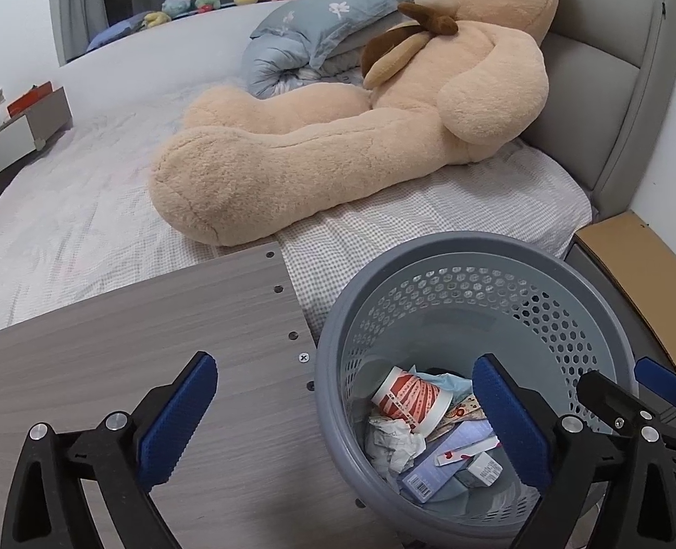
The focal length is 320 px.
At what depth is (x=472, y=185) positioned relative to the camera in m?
0.58

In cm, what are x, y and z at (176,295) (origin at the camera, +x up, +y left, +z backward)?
(-2.0, 15.5, -27.8)

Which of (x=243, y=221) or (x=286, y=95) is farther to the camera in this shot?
(x=286, y=95)

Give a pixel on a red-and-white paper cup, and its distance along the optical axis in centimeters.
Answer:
[410,399], 33.8 centimeters

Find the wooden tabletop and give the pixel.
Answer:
(111, 360)

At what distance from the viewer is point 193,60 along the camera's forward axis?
1.22 metres

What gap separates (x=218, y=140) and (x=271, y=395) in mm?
302

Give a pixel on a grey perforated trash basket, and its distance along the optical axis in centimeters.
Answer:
(470,256), 29.0 centimeters

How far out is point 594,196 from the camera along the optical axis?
59.9 cm

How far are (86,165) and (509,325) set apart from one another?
46.05 inches

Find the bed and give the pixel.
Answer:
[59, 230]

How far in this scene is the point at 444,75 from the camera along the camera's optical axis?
20.67 inches

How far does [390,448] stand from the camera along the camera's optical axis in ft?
1.06

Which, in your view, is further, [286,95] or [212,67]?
[212,67]

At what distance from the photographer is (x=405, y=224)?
0.51 metres

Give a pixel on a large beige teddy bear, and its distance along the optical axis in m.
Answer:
[371,126], 0.498 m

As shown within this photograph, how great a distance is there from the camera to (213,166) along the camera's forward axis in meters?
0.34

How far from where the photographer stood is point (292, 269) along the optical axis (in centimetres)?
44.3

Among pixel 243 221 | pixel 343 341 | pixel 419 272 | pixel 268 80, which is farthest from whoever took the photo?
pixel 268 80

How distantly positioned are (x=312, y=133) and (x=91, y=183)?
672 mm

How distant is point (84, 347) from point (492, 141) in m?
0.62

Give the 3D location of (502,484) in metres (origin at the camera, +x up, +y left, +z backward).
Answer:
(-0.268, -0.205, -0.301)
